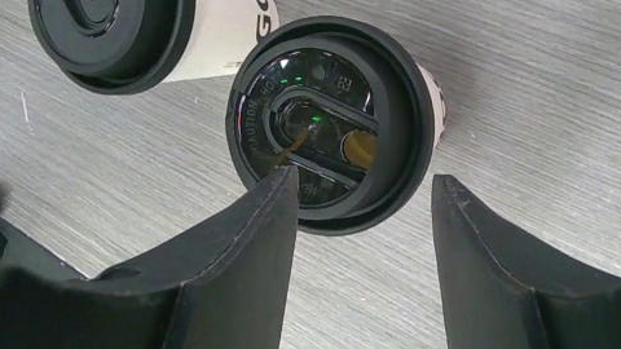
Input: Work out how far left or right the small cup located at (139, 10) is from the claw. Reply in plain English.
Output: Something like 9.8 centimeters left.
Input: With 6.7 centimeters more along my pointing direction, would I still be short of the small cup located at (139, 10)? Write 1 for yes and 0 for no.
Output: 1
